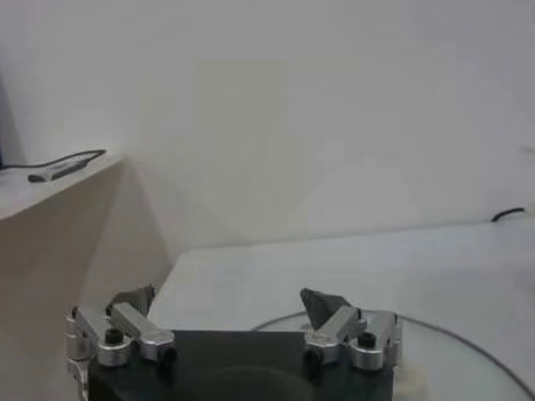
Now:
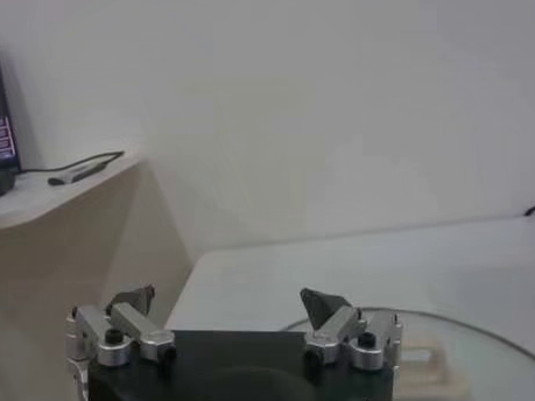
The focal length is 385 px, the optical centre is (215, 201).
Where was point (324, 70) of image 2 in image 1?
[305, 75]
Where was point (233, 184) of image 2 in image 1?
[214, 185]
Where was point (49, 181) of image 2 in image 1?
[29, 177]
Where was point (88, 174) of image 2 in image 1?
[68, 171]
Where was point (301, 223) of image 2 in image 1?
[279, 224]
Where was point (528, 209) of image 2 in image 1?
[495, 215]
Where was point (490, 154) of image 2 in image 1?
[461, 161]
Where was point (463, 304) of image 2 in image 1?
[428, 305]
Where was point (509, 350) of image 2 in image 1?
[467, 349]
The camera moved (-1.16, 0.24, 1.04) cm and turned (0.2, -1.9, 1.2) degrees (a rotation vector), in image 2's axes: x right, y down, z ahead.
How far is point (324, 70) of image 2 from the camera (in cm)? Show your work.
Match in image 1: (305, 75)
Lens distortion: small
With the camera's turn undone = (305, 75) rotated by (-0.2, 1.9, -1.2) degrees = (316, 73)
Disparity in x = 316 - 324 = -8 px, too small to triangulate
Estimated depth ~ 61.7 cm
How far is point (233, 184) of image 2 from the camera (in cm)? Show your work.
Match in image 1: (214, 185)
Lens distortion: small
With the camera's turn undone = (214, 185) rotated by (-0.2, 1.9, -1.2) degrees = (226, 186)
Disparity in x = 226 - 233 = -7 px, too small to triangulate
Estimated depth ~ 69.3 cm
